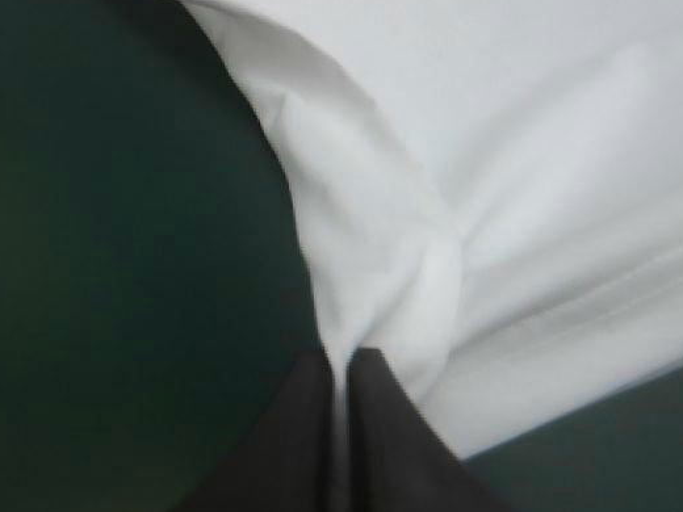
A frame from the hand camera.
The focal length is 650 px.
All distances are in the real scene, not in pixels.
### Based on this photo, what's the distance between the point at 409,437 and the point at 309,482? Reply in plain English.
Close to 0.6 in.

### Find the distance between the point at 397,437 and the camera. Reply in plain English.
Close to 3.4 in.

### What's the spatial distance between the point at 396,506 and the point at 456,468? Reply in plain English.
approx 0.4 in

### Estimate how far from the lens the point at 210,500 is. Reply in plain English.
Roughly 2.9 in from the viewpoint.

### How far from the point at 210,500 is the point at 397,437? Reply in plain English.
I get 1.0 in.

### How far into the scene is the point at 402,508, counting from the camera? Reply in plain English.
About 2.8 in from the camera.

